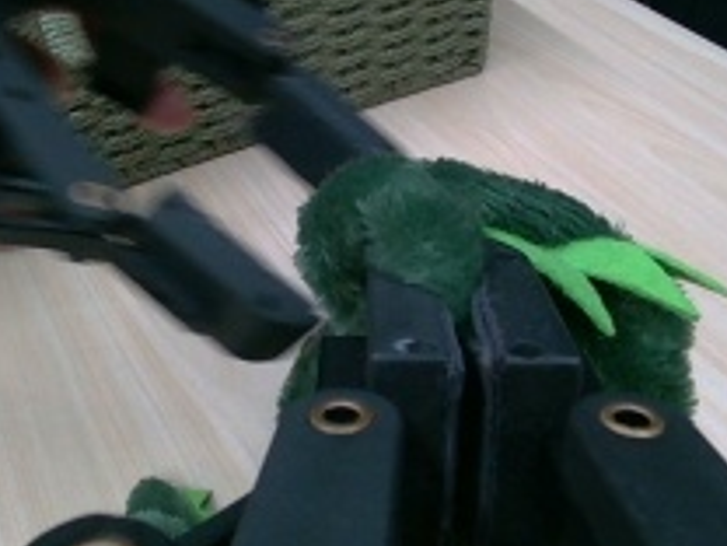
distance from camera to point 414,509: 8.1 centimetres
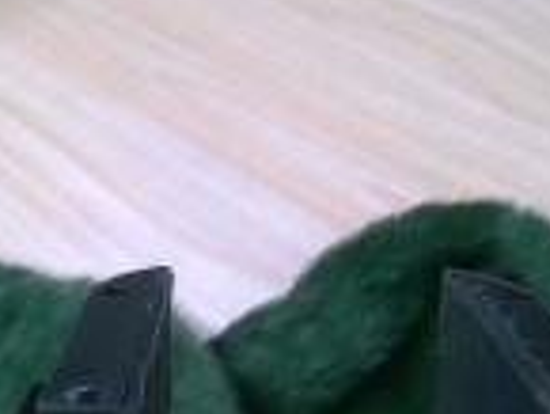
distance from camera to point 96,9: 35.4 centimetres
